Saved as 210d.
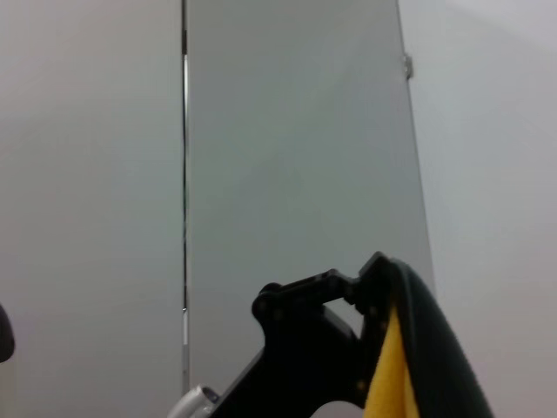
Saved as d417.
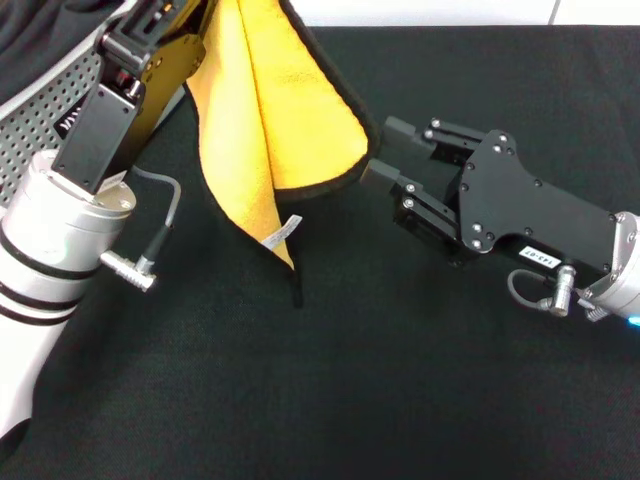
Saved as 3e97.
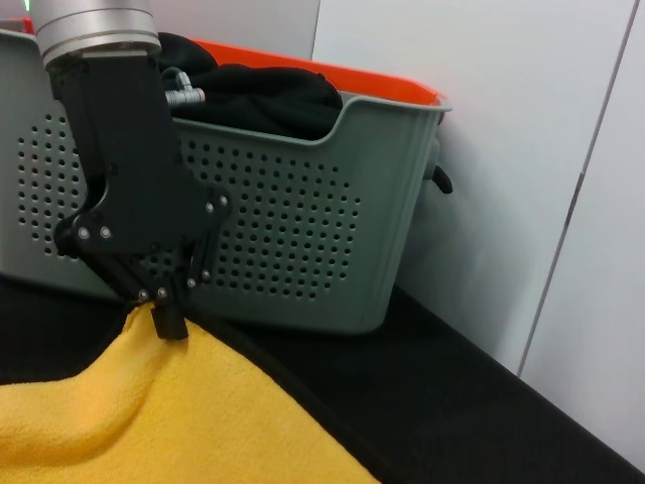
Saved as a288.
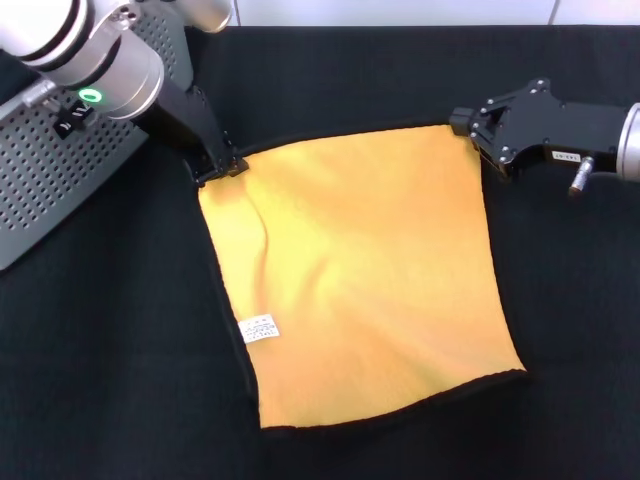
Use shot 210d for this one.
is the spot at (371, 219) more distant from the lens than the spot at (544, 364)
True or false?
True.

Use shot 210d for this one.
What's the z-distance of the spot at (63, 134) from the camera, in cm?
Approx. 72 cm.

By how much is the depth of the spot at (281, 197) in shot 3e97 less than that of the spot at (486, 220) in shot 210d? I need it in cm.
32 cm.

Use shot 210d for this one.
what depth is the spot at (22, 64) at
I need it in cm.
Approx. 72 cm.

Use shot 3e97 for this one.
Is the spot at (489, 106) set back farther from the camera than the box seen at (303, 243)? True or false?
True.

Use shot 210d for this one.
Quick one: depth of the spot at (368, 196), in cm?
Approx. 84 cm.

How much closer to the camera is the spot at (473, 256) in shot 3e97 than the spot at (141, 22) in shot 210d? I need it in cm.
20 cm.

